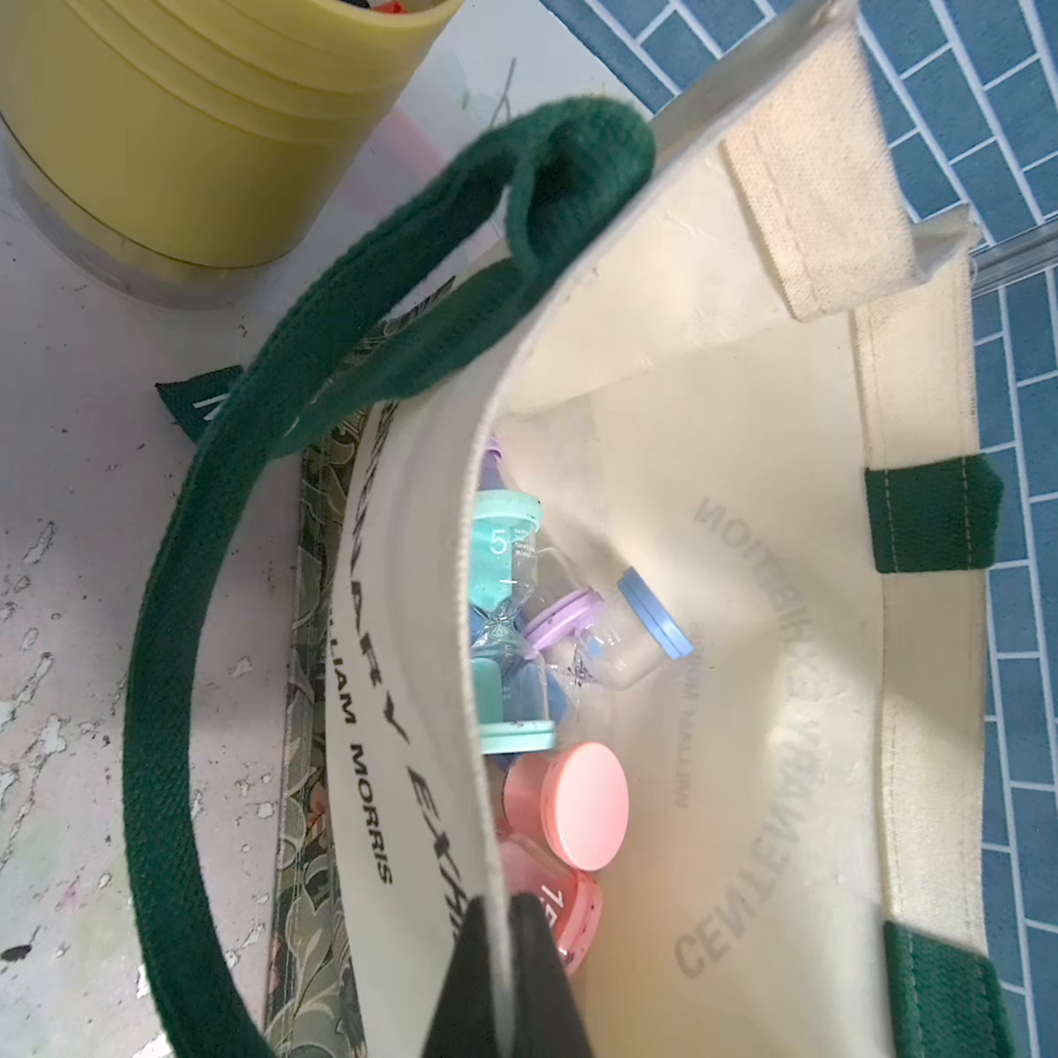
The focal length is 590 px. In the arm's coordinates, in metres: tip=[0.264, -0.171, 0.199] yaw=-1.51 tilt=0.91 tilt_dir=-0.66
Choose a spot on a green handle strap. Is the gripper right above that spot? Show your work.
Green handle strap: pixel (572, 156)
Spot straight below the gripper: (206, 747)
Gap right in the picture ≈ -0.012 m (measured parallel to the ground, though from here the point appears right of the landing spot)
Gap up in the picture ≈ 0.099 m
Picture right, in the arm's axes = (cos(yaw), sin(yaw)) = (cos(-1.51), sin(-1.51)) = (0.061, -0.998)
Picture up, in the arm's axes = (-sin(yaw), cos(yaw)) = (0.998, 0.061)
Move = gap right × picture right + gap up × picture up = -0.012 × (0.061, -0.998) + 0.099 × (0.998, 0.061) = (0.098, 0.018) m
New position = tip + move = (0.264, -0.171) + (0.098, 0.018) = (0.362, -0.153) m
Distance to move = √(0.098² + 0.018²) = 0.100 m
Lined up (within 0.02 m)? 0.100 ≥ 0.02, so no
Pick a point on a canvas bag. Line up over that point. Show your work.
Canvas bag: pixel (726, 391)
Spot straight below the gripper: (206, 747)
Gap right in the picture ≈ 0.133 m
Gap up in the picture ≈ 0.126 m
Picture right, in the arm's axes = (cos(yaw), sin(yaw)) = (cos(-1.51), sin(-1.51)) = (0.061, -0.998)
Picture up, in the arm's axes = (-sin(yaw), cos(yaw)) = (0.998, 0.061)
Move = gap right × picture right + gap up × picture up = 0.133 × (0.061, -0.998) + 0.126 × (0.998, 0.061) = (0.134, -0.125) m
New position = tip + move = (0.264, -0.171) + (0.134, -0.125) = (0.398, -0.296) m
Distance to move = √(0.134² + (-0.125)²) = 0.183 m
Already lined up (within 0.02 m)? 0.183 ≥ 0.02, so no
